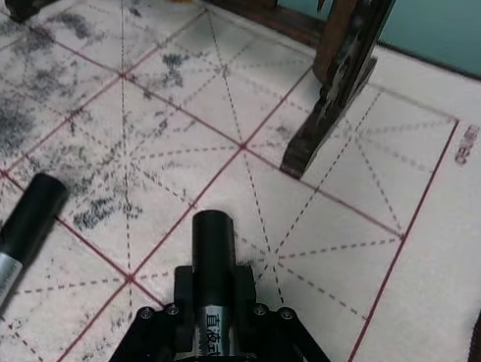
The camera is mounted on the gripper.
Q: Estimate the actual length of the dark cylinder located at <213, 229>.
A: Around 4cm.
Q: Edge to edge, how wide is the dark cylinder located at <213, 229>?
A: Around 2cm.
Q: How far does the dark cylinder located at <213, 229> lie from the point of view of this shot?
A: Around 17cm.
